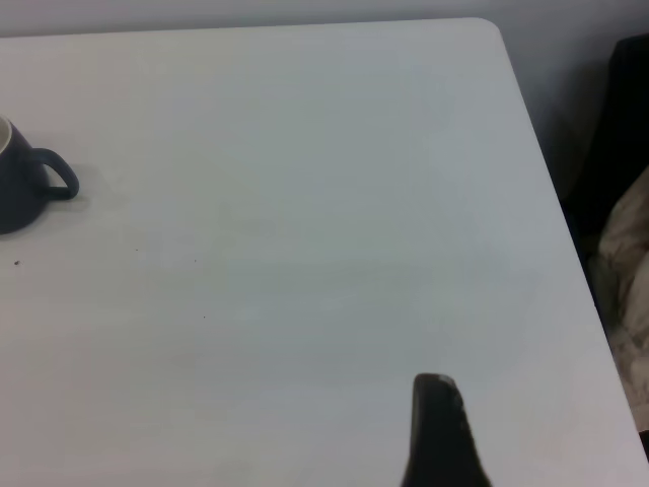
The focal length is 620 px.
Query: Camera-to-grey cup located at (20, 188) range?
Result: 21.8 inches
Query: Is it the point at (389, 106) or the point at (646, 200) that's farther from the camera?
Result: the point at (646, 200)
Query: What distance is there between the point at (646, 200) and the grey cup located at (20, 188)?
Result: 29.9 inches
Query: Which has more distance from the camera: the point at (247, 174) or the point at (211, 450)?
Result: the point at (247, 174)
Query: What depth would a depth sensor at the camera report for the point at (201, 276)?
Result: 22.1 inches
